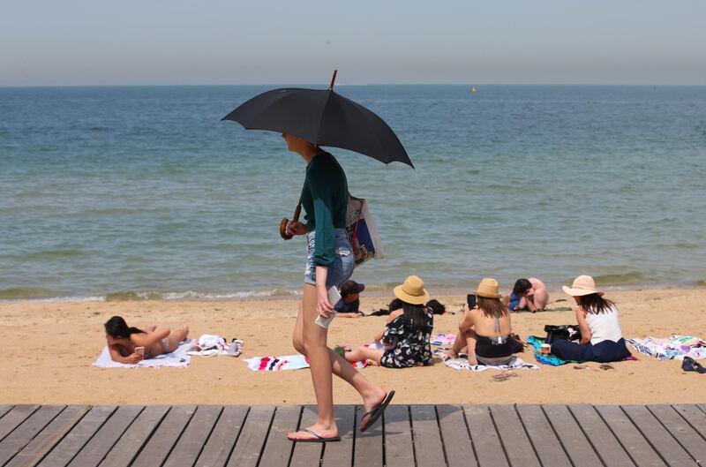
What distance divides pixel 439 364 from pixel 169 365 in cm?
256

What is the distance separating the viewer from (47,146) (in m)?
37.1

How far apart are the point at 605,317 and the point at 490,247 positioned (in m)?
8.73

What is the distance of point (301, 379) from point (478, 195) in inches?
648

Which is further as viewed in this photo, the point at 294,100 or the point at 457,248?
the point at 457,248

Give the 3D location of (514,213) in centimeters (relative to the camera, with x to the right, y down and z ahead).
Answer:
(391, -49, 2048)

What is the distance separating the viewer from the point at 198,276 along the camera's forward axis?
1435 cm

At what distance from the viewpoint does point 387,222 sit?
748 inches

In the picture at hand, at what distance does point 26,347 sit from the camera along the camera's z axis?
9.03 m

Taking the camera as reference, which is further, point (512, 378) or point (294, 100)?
point (512, 378)

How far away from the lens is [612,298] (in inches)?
502

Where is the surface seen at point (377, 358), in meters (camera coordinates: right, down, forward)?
(0.23, 1.17, 7.94)

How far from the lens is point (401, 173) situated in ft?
91.9

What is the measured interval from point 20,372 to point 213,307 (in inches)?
179

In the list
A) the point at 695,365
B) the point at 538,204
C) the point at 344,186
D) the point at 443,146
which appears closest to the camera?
the point at 344,186

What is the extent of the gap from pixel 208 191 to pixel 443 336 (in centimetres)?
1545

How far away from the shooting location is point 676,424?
472 centimetres

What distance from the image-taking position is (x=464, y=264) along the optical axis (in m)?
15.2

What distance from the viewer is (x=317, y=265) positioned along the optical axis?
14.3 feet

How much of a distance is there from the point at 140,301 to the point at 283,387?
20.1 ft

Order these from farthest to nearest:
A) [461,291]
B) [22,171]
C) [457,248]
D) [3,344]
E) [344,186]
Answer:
[22,171] > [457,248] > [461,291] > [3,344] > [344,186]

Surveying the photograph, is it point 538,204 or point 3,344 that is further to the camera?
point 538,204

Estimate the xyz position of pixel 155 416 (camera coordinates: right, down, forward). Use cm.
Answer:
(-113, 104, 484)
